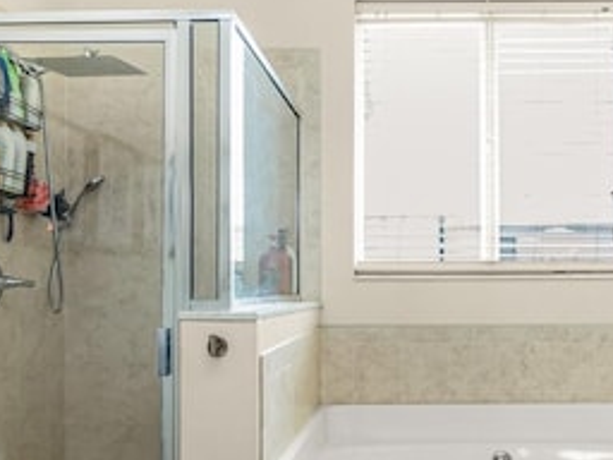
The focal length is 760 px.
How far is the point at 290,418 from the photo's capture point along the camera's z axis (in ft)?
7.19

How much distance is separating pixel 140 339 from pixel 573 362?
5.26 feet

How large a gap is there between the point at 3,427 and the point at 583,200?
2.07 meters

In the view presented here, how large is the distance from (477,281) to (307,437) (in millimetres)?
883

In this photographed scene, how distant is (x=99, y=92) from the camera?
1.95 metres

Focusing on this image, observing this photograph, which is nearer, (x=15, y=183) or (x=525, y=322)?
(x=15, y=183)

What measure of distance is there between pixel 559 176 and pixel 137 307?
170 centimetres

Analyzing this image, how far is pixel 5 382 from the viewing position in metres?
2.07

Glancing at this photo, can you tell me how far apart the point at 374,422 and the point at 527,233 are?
3.01 feet

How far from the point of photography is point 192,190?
6.13 feet

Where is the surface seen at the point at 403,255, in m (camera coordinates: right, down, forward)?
(0.38, 0.10, 2.85)

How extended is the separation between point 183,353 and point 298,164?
45.8 inches

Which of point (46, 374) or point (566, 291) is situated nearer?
point (46, 374)

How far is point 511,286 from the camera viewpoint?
2.74m

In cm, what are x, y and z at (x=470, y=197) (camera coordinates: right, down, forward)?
(63, -12, 285)

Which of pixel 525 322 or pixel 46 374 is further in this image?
pixel 525 322

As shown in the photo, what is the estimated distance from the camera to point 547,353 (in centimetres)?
269

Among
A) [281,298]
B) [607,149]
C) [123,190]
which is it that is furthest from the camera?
[607,149]

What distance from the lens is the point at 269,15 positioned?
2914 millimetres

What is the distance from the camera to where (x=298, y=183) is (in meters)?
2.78

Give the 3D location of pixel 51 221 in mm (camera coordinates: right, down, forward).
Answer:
(-616, -14, 1983)

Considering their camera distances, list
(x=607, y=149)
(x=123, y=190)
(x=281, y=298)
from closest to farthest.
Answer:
(x=123, y=190), (x=281, y=298), (x=607, y=149)

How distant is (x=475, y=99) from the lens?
289cm
